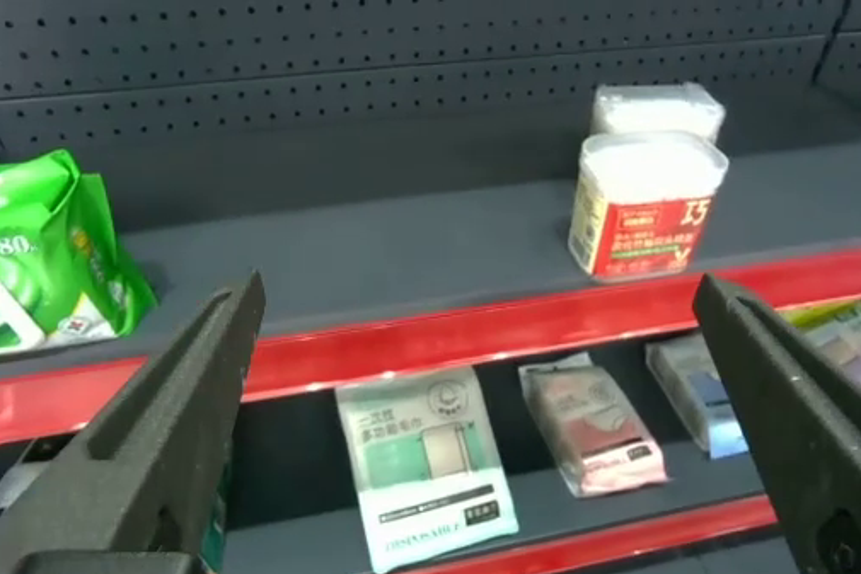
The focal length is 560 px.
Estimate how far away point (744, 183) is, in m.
0.457
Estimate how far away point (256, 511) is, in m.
0.663
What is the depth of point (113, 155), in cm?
51.3
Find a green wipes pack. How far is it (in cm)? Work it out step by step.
Position in the image: (19, 280)
Edge pixels: (1, 166), (27, 349)
Size in pixels = sqrt((27 - 1)**2 + (349 - 166)**2) = 185 px
Actual size ~ 10.2 cm
Depth = focal length * actual size / size in pixels = 560 * 10.2 / 185 = 30.9 cm
